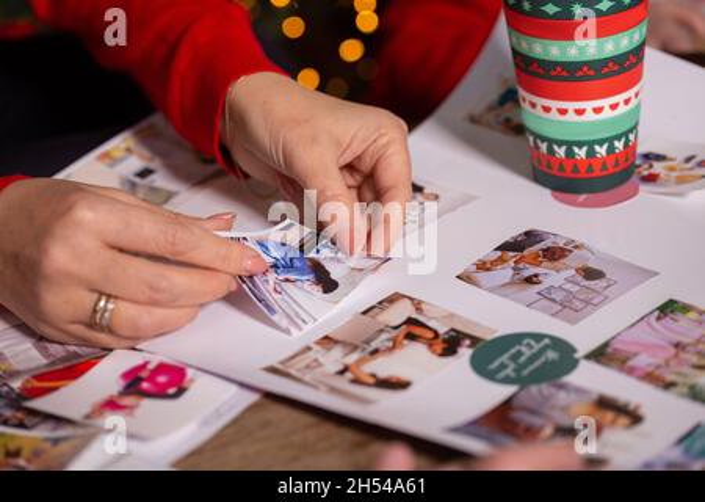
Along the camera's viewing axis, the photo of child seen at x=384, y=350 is twenty-seven inches out.
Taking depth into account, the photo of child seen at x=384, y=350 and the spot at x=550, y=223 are five inches apart.
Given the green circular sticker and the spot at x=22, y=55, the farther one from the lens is the spot at x=22, y=55.
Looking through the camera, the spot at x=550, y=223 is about thirty inches away.
